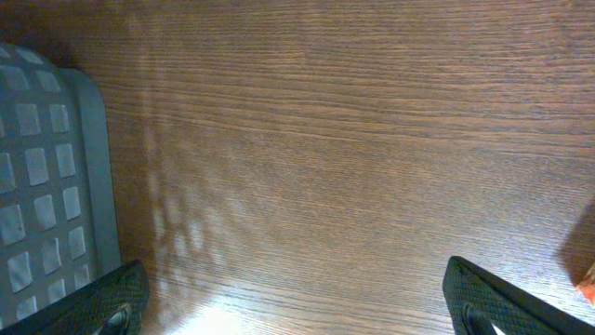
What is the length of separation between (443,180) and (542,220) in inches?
2.54

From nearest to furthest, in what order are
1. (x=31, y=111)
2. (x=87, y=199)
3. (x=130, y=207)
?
1. (x=31, y=111)
2. (x=87, y=199)
3. (x=130, y=207)

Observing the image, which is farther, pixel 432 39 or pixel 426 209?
pixel 426 209

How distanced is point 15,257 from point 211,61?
198 millimetres

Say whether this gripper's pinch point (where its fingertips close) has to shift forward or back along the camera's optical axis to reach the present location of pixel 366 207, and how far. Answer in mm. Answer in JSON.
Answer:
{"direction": "forward", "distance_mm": 133}

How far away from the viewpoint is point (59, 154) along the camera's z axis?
23.4 centimetres

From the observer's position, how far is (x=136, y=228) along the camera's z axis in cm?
30.5

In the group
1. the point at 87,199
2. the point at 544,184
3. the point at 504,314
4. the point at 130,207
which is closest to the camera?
the point at 504,314

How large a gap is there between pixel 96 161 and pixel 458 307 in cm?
30.7

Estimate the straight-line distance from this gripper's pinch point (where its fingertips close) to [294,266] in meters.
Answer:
0.17

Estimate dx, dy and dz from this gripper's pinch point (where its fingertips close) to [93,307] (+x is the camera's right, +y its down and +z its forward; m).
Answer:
(-0.047, -0.001, -0.025)

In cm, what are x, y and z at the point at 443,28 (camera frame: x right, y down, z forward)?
(9.2, -8.8, 18.9)

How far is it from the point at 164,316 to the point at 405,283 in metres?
0.25

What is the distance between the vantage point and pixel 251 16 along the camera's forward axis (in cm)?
22.4

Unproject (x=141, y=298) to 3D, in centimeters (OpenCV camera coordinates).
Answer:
(-4.8, 4.0, 9.2)

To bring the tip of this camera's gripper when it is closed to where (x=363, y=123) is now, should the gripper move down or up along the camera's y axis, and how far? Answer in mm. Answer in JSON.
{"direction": "up", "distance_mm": 66}

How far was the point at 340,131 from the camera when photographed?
0.22 meters

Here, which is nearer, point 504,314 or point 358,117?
point 504,314

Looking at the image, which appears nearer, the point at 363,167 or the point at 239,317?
the point at 363,167

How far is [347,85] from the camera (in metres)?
0.21

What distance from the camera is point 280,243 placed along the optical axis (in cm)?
25.7

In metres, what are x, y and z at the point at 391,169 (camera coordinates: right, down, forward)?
(0.067, 0.001, 0.216)

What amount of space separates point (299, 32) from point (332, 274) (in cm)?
18.9

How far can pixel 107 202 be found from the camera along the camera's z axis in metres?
0.30

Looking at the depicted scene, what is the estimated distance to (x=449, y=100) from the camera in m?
0.20

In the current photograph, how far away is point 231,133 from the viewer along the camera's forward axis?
25.0 centimetres

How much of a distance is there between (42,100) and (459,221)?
12.36 inches
